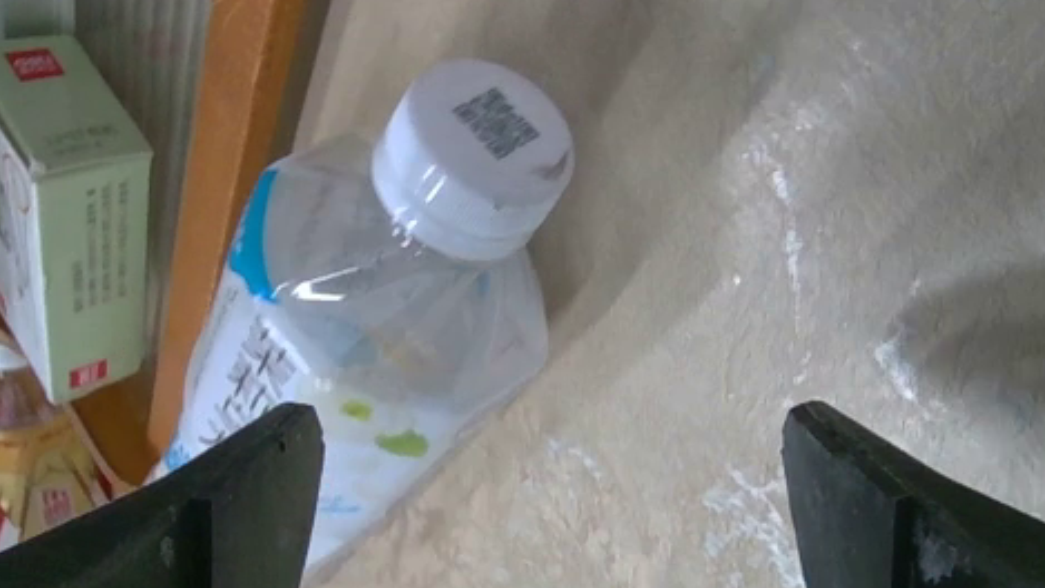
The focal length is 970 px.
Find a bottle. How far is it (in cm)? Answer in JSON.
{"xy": [375, 315], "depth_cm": 16.1}
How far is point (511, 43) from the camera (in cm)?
18.8
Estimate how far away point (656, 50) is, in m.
0.16
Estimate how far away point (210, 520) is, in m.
0.10
